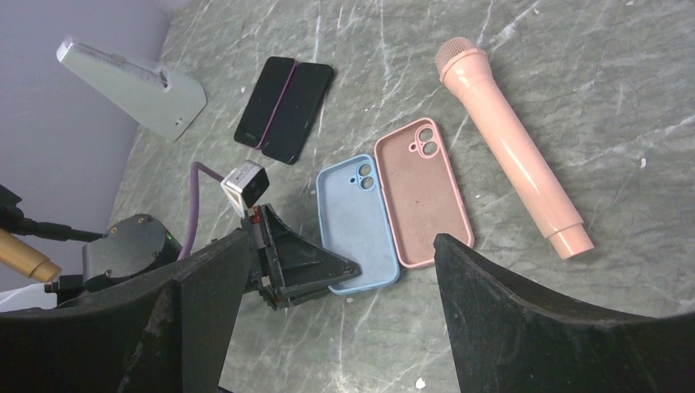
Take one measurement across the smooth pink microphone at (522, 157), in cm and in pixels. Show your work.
True size ≈ 22.9 cm
Endpoints: (446, 42), (585, 251)
Apparent size = sqrt((585 - 446)^2 + (251 - 42)^2) = 251 px
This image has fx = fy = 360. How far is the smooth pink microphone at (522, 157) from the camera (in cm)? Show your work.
Distance from the camera = focal length * true size / apparent size = 360 * 22.9 / 251 = 32.8 cm
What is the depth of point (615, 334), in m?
0.045
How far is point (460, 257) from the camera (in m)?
0.112
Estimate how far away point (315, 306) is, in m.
0.403
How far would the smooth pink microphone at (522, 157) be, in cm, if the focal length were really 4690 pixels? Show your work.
Distance from the camera = focal length * true size / apparent size = 4690 * 22.9 / 251 = 427.9 cm
